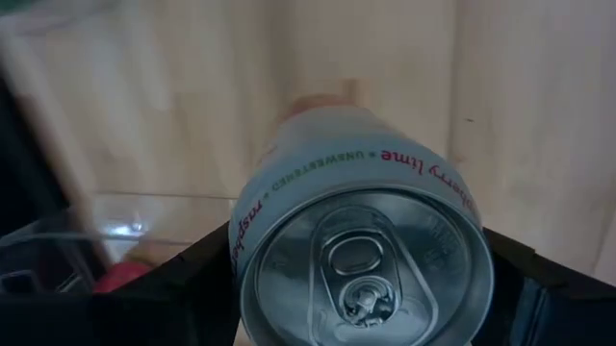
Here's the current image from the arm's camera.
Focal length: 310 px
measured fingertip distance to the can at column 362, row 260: 3 cm
